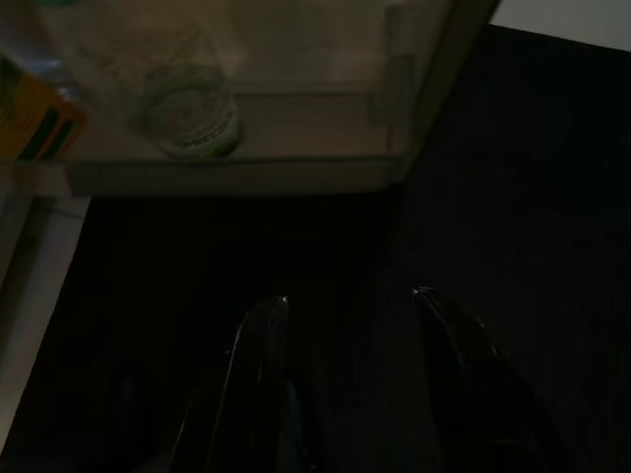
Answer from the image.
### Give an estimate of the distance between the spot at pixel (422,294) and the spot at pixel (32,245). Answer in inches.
28.3 in

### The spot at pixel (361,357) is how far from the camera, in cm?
I'd estimate 64.7 cm.

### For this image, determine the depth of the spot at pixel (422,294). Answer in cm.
Estimated at 9.6 cm.

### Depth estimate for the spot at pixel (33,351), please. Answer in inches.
Somewhere near 25.1 in.

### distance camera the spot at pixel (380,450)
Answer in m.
About 0.619 m.

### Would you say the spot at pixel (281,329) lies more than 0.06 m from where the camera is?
Yes.

